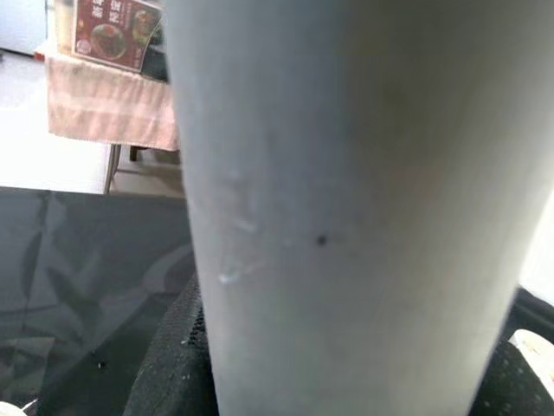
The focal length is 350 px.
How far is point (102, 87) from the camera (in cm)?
74.4
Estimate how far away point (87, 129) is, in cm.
76.9
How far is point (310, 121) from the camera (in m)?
0.045
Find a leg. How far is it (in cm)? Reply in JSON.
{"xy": [346, 199], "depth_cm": 4.7}
